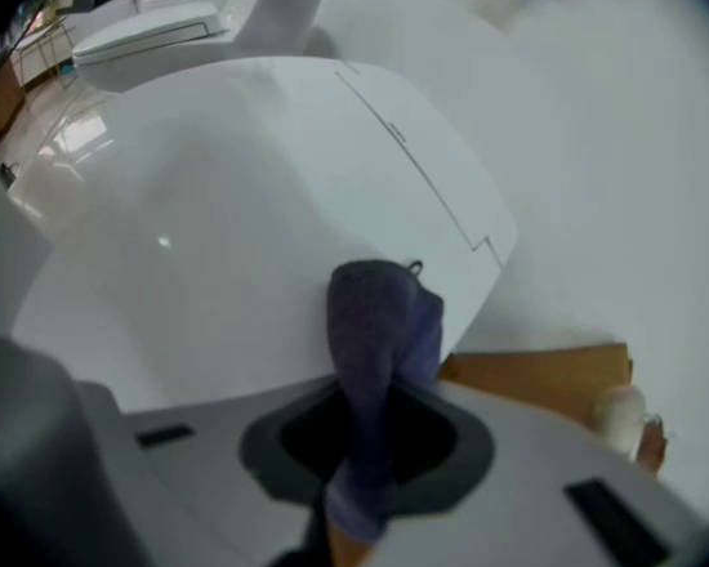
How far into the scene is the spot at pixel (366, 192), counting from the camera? 15.7 centimetres
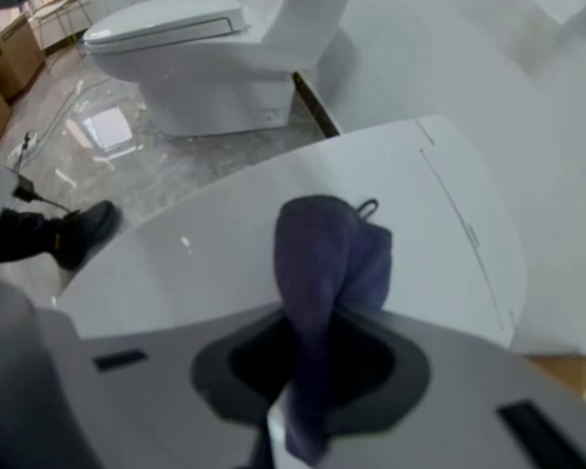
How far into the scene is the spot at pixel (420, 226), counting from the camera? 15.7 centimetres
